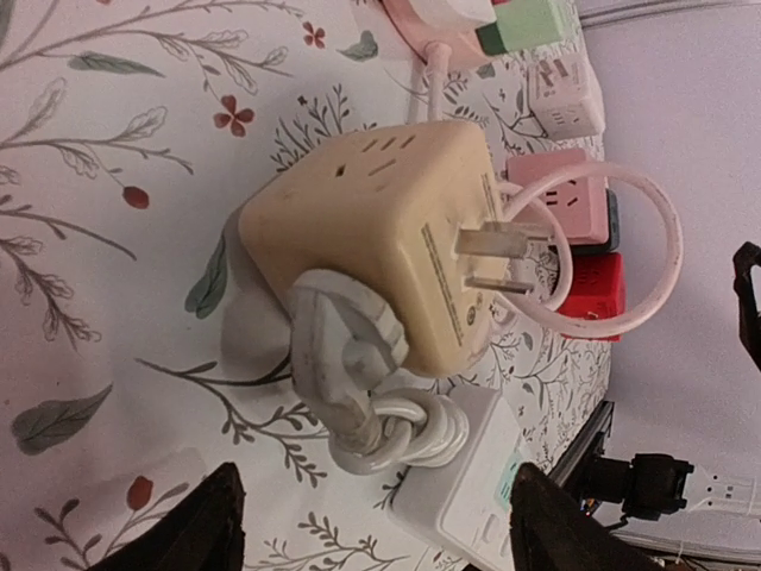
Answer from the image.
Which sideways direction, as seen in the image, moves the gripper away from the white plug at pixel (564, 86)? left
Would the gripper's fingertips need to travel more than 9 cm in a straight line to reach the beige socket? No.
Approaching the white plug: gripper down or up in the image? up
